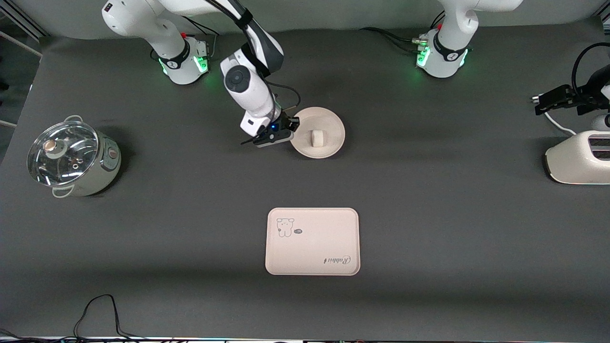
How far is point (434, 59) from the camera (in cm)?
117.4
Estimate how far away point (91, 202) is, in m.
1.11
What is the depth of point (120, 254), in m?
1.04
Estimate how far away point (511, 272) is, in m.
0.96
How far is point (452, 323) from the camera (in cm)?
92.7
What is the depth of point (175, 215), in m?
1.07
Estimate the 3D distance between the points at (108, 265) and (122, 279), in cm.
7.1
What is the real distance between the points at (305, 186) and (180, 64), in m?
0.66
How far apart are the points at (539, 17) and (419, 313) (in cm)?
128.0
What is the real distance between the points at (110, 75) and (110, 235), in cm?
68.5
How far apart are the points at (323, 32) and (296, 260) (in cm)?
93.9
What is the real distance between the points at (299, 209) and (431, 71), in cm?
75.0
